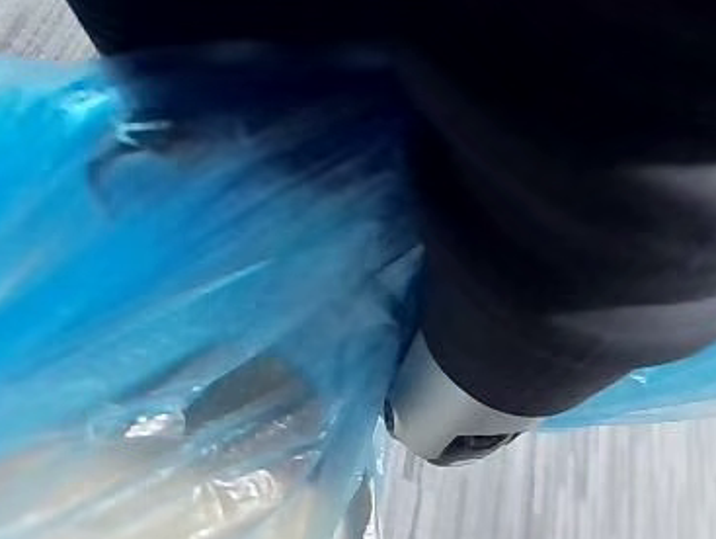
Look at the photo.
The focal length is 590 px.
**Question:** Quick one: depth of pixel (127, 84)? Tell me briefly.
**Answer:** The scene depth at pixel (127, 84) is 0.099 metres.

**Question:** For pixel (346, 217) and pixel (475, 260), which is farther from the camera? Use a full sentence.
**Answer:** Between pixel (346, 217) and pixel (475, 260), the greater distance from the camera belongs to pixel (346, 217).

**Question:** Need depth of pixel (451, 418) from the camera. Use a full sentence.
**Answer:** From where the picture was taken, pixel (451, 418) is about 0.094 metres away.

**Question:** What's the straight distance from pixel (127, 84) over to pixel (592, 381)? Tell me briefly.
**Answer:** The straight-line distance between pixel (127, 84) and pixel (592, 381) is 0.082 metres.

